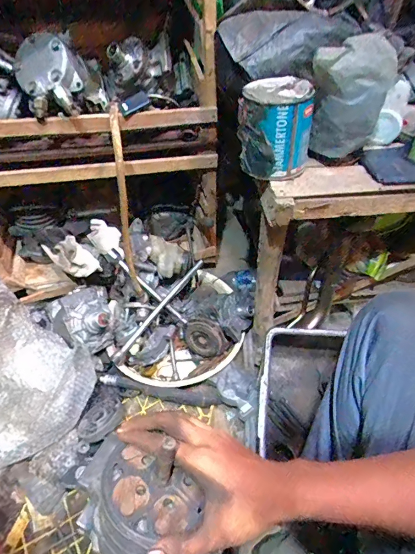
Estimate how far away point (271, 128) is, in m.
0.532
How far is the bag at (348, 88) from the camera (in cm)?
57.9
